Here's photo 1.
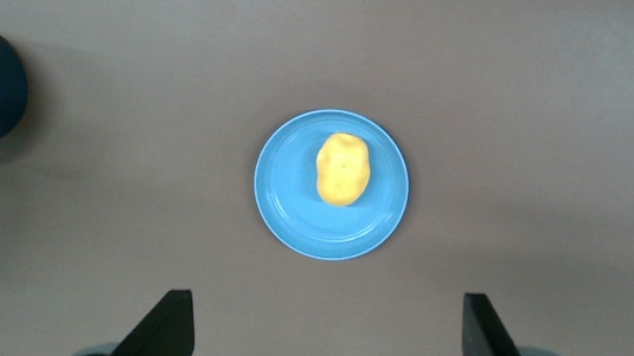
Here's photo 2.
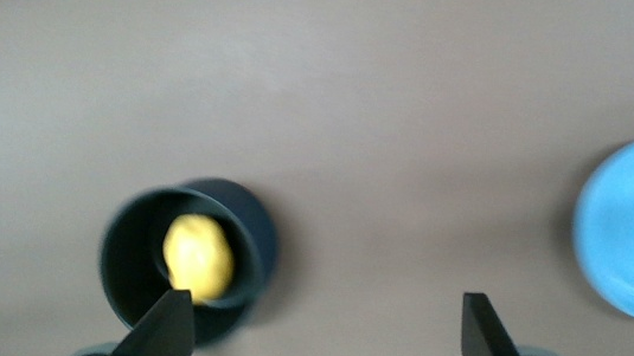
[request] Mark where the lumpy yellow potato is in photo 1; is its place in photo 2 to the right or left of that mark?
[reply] left
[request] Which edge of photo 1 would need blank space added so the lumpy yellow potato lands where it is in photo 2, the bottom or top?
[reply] top
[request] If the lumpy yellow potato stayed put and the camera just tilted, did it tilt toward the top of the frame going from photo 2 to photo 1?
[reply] no
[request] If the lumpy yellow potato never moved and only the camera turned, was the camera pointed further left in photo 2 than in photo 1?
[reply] no
